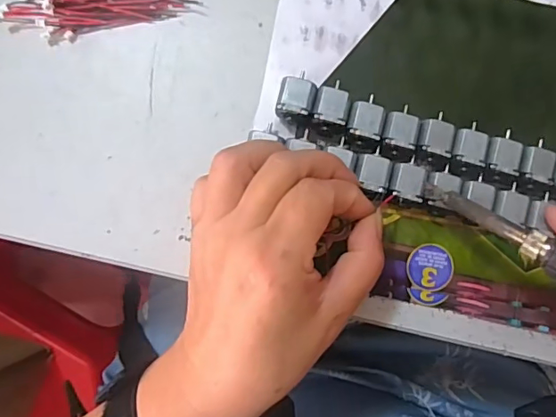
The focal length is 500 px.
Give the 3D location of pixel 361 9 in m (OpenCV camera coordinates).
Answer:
(0.049, -0.114, 0.280)

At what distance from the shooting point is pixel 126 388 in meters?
0.251

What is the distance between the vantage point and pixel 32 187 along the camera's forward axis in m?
0.283

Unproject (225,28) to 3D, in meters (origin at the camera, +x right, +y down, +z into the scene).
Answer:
(-0.027, -0.101, 0.286)

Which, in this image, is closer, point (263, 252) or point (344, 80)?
point (263, 252)

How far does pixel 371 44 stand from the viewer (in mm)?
278

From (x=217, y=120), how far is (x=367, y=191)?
9.2 centimetres

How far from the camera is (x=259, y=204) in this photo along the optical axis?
21.9cm

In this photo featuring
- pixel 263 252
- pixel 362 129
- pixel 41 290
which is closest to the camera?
pixel 263 252

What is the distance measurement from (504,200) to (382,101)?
0.282 feet

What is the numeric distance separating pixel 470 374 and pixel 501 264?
20.7 cm

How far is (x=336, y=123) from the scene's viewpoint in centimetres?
26.3

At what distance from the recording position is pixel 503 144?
0.262 metres

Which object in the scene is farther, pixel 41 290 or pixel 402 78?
pixel 41 290

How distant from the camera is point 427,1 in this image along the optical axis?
281mm

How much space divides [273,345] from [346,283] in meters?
0.042

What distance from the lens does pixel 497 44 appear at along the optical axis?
0.907ft

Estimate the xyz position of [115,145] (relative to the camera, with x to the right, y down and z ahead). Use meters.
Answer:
(-0.085, -0.034, 0.284)

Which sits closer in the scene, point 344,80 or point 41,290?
point 344,80

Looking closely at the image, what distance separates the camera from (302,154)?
0.230m

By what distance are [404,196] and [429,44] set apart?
9.3cm

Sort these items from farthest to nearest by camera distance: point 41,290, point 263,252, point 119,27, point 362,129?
point 41,290 > point 119,27 > point 362,129 > point 263,252

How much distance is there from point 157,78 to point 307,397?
244 millimetres
